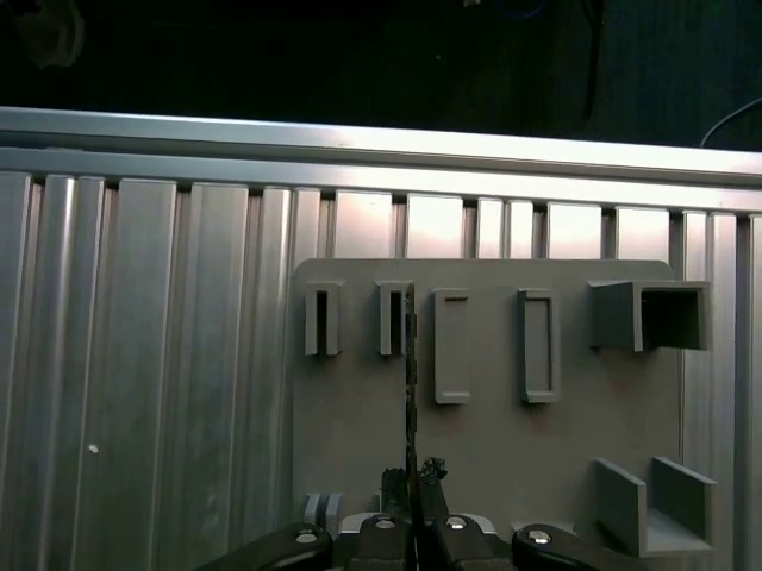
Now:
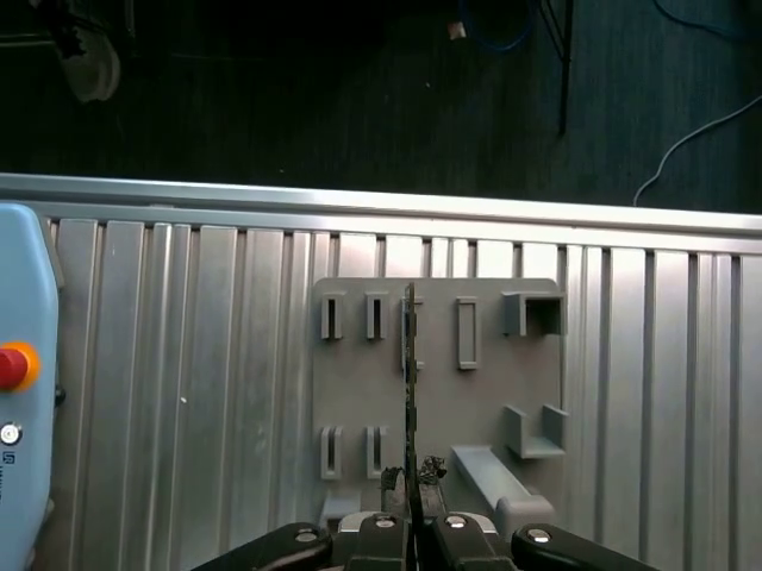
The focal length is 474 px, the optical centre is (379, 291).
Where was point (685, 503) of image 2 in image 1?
out of view
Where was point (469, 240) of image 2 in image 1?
[535, 203]
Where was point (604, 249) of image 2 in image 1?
[739, 216]
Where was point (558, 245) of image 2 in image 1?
[671, 211]
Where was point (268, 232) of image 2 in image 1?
[225, 189]
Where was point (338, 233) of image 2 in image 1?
[333, 191]
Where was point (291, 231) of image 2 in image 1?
[260, 187]
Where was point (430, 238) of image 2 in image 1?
[475, 199]
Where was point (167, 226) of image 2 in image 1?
[67, 180]
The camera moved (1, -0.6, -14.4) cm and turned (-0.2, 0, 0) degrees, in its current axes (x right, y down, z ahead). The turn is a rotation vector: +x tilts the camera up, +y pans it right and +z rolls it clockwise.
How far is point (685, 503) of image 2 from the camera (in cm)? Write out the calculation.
Same point in image 1: out of view, so can't triangulate
Depth by eye ≈ 40.2 cm
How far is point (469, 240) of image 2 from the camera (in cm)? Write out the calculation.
Same point in image 1: (535, 203)
Lens distortion: small
Without the rotation = (535, 203) rotated by (0.2, 0, 0) degrees = (535, 201)
Parallax in x = 535 − 469 = 66 px
Pixels from centre = 535 − 379 = 156 px
Depth = (focal length × move right − pixels from centre × move ahead) ÷ parallax = (474 × 1 − 156 × (-14.4)) ÷ 66 = (474 − (-2246.4)) ÷ 66 = 2720.4 ÷ 66 = 41.2 cm
